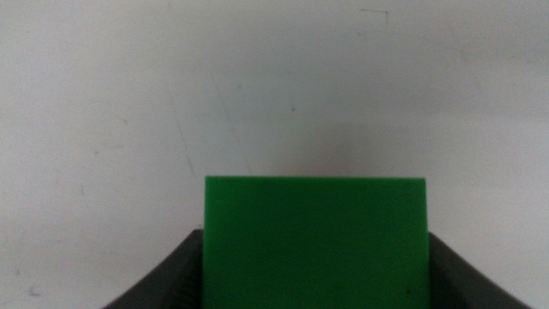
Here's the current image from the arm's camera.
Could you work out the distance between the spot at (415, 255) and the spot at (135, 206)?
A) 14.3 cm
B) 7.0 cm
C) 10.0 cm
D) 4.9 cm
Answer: A
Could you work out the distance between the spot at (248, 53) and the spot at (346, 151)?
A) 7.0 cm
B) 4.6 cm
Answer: A
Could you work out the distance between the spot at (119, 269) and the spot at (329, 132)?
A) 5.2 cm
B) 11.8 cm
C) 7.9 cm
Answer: B
